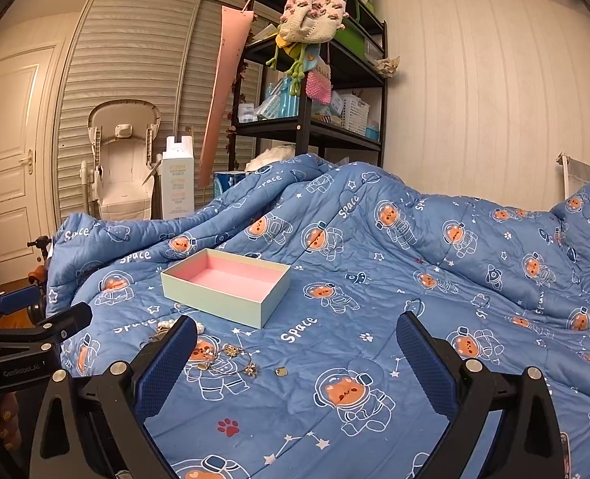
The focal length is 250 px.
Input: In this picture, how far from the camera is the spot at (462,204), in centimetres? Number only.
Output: 59.5
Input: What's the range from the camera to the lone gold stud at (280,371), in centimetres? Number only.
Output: 27.5
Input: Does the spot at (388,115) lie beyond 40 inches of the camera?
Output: yes
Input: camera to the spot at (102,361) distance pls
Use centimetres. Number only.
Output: 21.7
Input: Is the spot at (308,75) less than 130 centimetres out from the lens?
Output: yes
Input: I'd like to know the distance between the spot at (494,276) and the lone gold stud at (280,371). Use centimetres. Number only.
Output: 52.9
